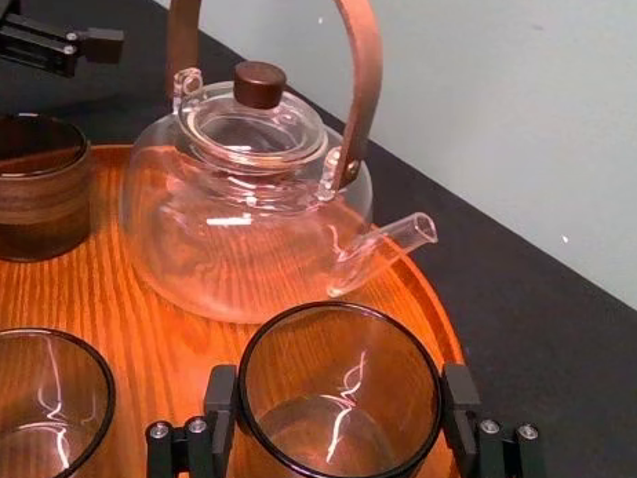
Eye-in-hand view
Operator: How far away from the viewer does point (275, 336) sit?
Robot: 185 millimetres
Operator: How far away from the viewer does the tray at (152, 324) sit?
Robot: 287 millimetres
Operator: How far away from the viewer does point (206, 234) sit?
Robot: 266 millimetres
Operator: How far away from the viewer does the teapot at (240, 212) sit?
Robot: 263 millimetres
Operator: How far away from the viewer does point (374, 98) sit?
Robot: 238 millimetres
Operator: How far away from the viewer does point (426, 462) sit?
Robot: 250 millimetres
